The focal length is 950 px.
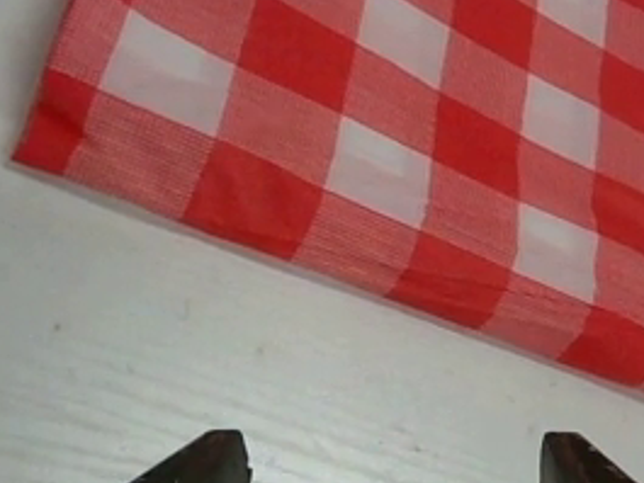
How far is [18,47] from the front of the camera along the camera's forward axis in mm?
270

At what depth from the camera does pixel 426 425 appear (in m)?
0.280

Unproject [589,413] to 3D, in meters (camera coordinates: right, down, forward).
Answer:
(0.089, 0.058, 0.308)

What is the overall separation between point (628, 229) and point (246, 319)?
5.43 inches

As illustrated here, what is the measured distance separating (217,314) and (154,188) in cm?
3.7

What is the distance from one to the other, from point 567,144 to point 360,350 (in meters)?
0.110

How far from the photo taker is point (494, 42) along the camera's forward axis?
1.091ft

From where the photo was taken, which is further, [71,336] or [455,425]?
[455,425]

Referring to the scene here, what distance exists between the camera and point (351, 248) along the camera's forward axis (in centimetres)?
27.5

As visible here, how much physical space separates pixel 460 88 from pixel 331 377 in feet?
0.354

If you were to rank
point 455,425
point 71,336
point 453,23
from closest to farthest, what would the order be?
point 71,336, point 455,425, point 453,23

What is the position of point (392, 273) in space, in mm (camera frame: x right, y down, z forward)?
(21, 9, 280)

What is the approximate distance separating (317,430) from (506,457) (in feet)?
0.212

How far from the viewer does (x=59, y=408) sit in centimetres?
24.0

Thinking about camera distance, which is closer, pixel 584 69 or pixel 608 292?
pixel 608 292

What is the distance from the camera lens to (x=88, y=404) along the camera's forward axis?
0.798ft

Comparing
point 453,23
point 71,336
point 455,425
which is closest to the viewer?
point 71,336

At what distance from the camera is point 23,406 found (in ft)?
0.776

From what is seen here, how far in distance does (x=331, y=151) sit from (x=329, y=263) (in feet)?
0.104

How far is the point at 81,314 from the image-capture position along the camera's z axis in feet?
0.823

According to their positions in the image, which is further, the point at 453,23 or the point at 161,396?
the point at 453,23

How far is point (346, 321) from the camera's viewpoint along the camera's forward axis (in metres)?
0.281

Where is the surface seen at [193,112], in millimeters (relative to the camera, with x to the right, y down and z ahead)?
(-33, -33, 261)
